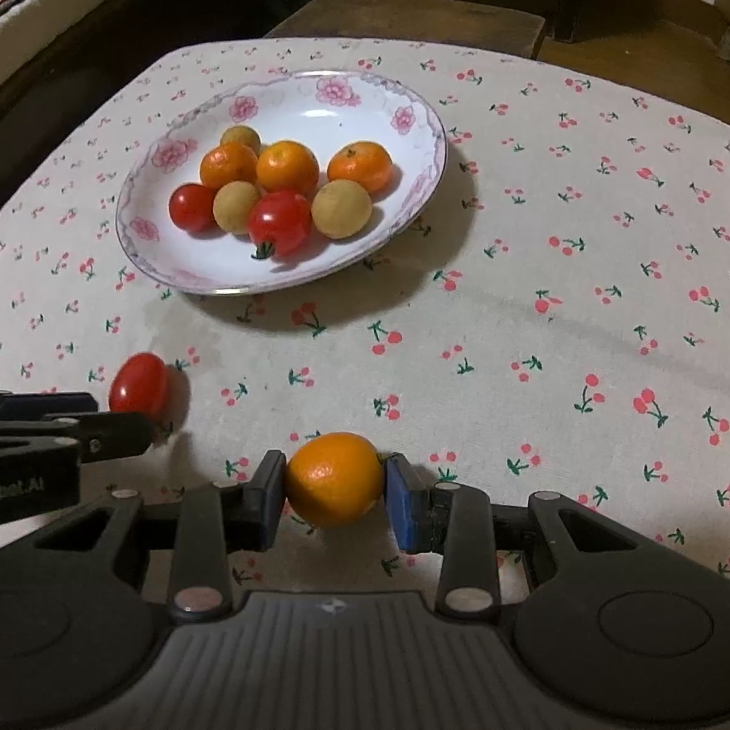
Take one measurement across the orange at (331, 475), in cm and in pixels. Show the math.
Actual size ≈ 2.8 cm
Opposite edges: (316, 438), (351, 521)
Size in the image = √((351 - 316)² + (521 - 438)²) = 90 px
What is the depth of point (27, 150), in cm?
36.5
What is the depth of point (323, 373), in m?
0.20
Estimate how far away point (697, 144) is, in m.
0.22
